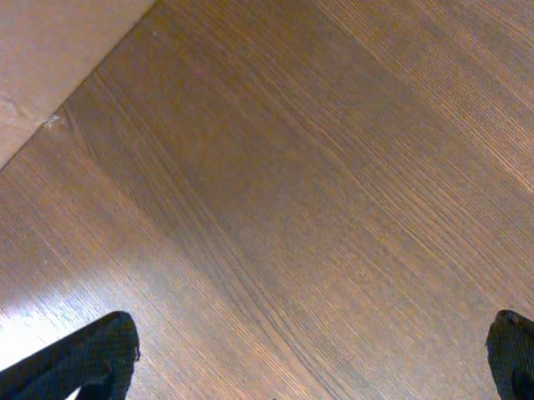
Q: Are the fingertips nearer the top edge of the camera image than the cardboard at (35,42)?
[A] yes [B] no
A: [B]
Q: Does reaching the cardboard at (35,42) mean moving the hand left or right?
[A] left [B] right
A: [A]
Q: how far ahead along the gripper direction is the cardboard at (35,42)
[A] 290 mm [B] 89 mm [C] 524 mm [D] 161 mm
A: [A]
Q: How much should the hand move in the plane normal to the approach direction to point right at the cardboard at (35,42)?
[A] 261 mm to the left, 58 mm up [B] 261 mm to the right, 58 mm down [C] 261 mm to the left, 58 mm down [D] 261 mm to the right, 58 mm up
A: [A]
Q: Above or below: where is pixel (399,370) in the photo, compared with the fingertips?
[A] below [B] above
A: [A]
